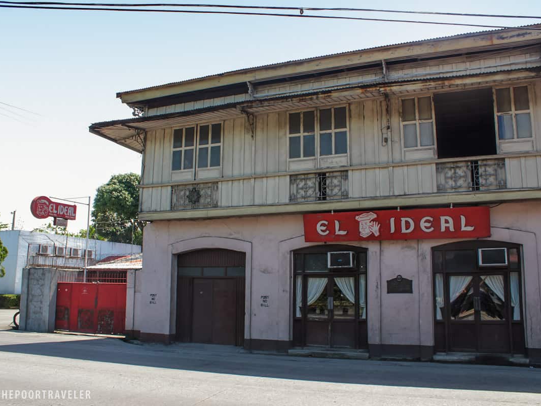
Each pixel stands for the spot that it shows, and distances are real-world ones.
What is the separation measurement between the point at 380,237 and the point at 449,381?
4.12 meters

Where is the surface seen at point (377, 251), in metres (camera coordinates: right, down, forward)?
(2.84, 1.28, 12.29)

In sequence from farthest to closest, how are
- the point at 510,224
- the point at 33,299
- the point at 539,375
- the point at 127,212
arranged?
the point at 127,212
the point at 33,299
the point at 510,224
the point at 539,375

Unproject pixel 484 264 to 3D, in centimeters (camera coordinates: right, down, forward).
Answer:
(525, 151, 1131)

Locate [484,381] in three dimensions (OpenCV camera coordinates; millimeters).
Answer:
(4075, 3396, 8759)

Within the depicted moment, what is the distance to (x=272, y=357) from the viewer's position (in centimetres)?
1249

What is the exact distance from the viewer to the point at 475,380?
29.3 ft

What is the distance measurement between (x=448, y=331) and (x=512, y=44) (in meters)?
7.61

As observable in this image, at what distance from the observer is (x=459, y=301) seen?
11.7 meters

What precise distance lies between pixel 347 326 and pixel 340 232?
2559mm

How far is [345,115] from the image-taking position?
13.3 meters

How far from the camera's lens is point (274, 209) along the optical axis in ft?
43.6

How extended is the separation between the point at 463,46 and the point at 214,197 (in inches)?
325

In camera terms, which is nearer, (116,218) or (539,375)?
(539,375)

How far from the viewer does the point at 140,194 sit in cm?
1545

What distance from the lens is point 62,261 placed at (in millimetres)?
37961

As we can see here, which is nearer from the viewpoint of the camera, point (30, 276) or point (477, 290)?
point (477, 290)

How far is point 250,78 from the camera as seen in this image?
14.7m

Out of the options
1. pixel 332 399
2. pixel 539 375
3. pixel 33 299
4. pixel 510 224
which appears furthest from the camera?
pixel 33 299

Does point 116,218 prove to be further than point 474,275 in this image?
Yes

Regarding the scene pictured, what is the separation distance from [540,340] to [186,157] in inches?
437

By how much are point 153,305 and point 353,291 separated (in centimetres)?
644

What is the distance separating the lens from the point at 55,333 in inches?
685
